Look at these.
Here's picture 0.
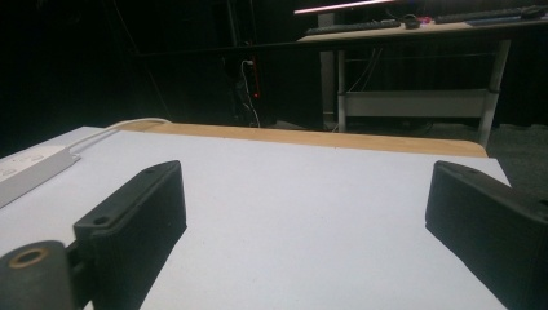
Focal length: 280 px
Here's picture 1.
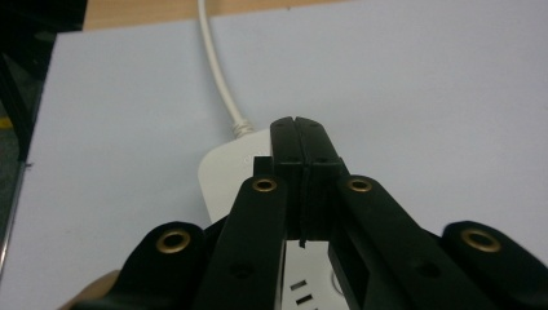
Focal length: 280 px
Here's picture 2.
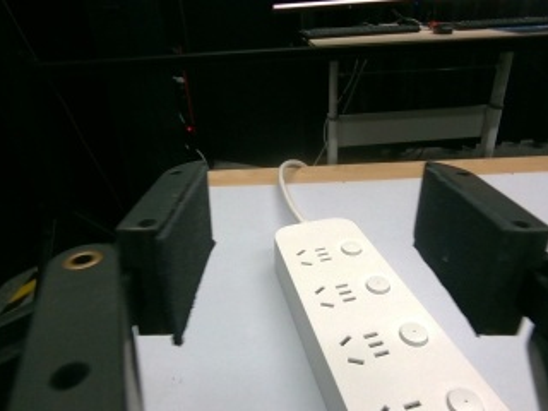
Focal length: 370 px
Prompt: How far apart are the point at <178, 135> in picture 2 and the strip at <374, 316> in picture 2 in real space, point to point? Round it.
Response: 146cm.

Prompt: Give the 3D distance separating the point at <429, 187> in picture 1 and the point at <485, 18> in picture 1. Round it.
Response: 17cm.

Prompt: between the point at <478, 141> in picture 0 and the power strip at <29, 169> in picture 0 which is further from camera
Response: The point at <478, 141> in picture 0.

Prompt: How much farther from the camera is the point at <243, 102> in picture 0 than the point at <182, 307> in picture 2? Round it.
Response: 197cm.

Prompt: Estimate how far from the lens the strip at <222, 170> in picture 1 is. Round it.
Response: 15cm.

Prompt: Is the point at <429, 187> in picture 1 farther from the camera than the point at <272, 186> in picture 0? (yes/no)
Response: No.

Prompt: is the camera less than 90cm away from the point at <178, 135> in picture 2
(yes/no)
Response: No.

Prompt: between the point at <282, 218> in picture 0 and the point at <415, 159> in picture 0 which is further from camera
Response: The point at <415, 159> in picture 0.

